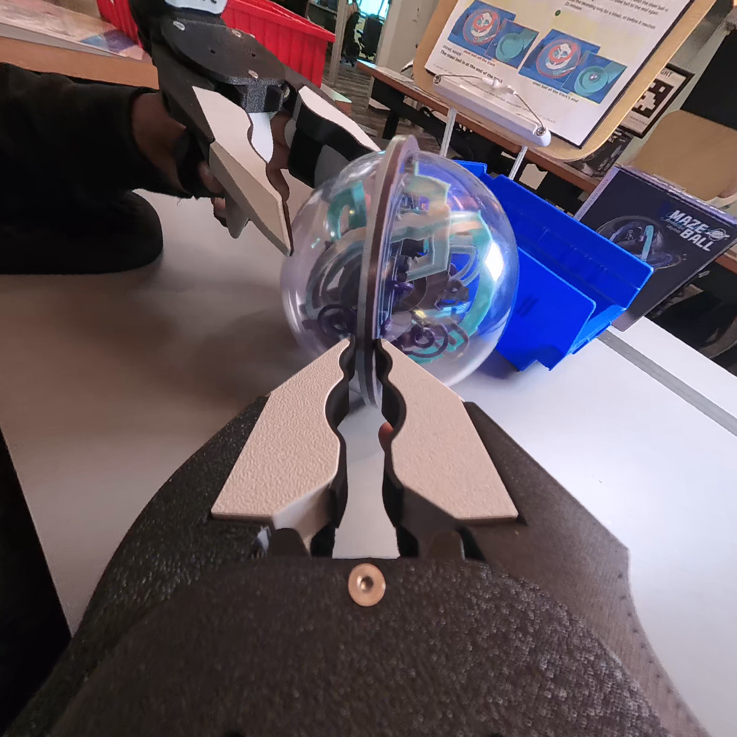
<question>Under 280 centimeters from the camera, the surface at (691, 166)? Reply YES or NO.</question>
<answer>YES.</answer>
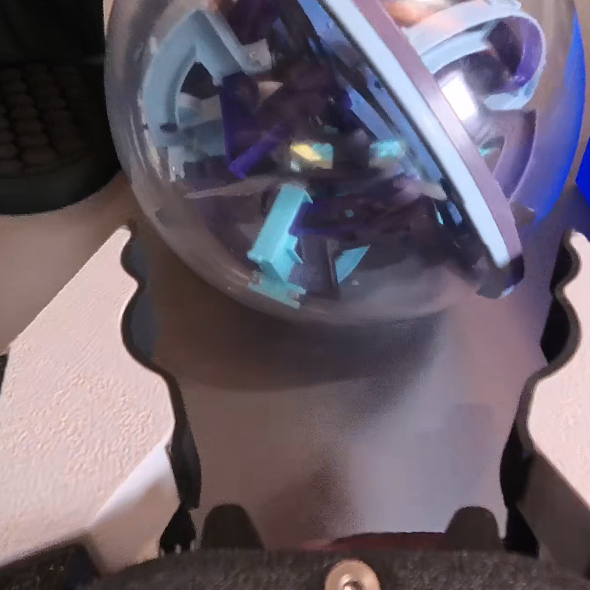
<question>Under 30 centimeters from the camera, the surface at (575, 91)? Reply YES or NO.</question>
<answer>YES.</answer>
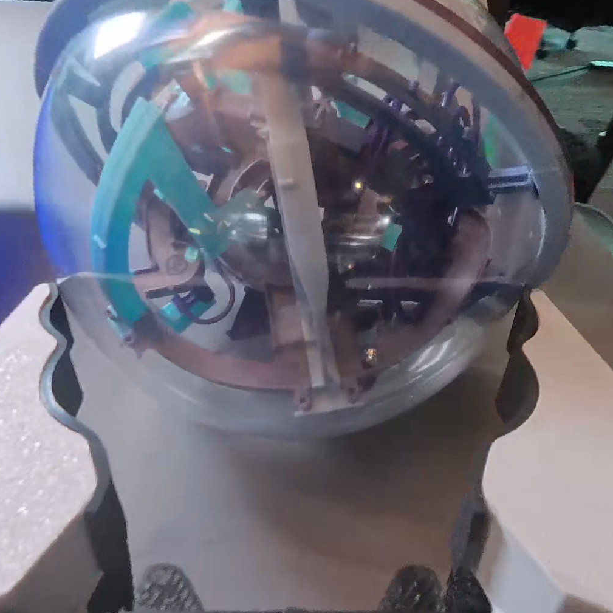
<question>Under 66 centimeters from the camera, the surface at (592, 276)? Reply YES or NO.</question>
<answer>YES.</answer>
